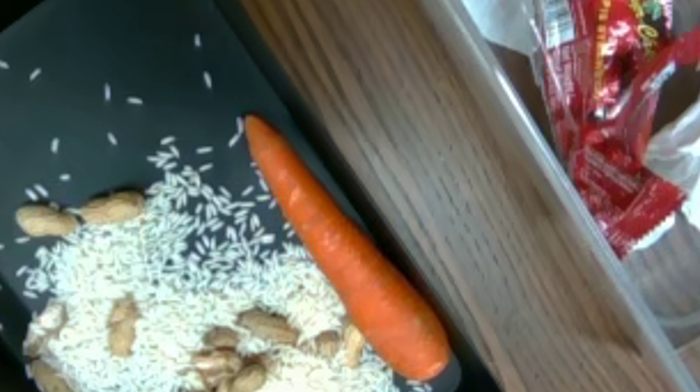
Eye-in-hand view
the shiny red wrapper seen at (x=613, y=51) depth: 29.4 centimeters
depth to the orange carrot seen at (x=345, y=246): 31.4 centimeters
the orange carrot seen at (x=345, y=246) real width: 2.3 centimeters
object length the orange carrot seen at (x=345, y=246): 12.4 centimeters
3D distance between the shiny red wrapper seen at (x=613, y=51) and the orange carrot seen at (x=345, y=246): 13.3 centimeters
